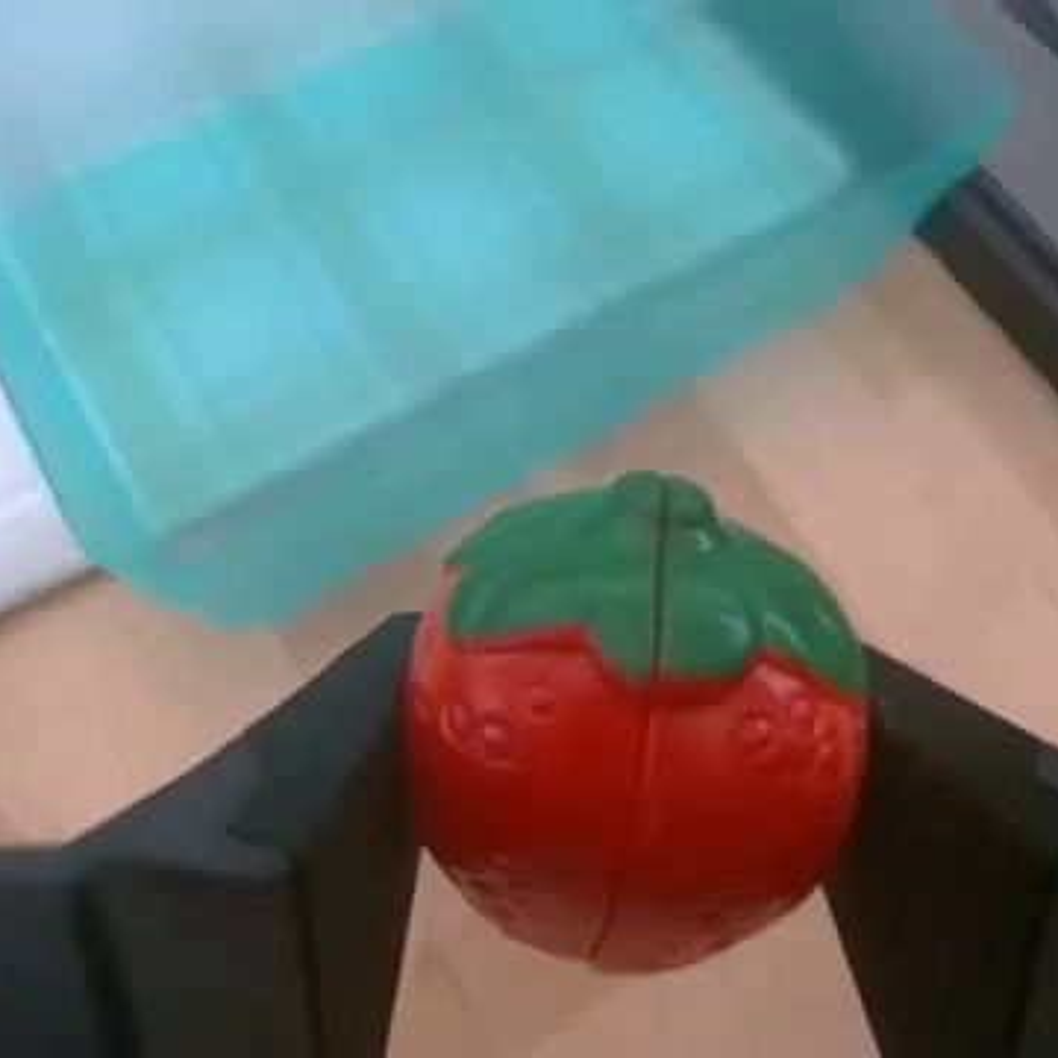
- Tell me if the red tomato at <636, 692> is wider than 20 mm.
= yes
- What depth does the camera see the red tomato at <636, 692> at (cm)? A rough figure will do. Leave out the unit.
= 8
